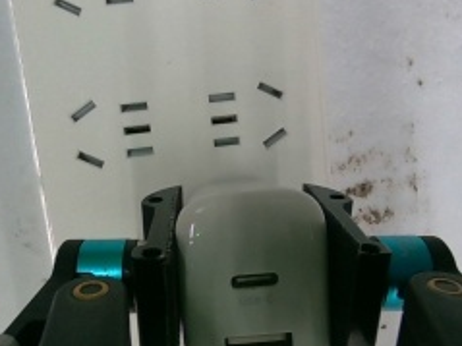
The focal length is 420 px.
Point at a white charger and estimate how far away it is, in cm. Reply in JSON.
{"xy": [256, 319], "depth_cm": 8.3}
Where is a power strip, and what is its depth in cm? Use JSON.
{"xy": [171, 99], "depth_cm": 12.0}
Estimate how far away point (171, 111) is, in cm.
12.0
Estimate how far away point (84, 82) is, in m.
0.117
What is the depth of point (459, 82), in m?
0.154
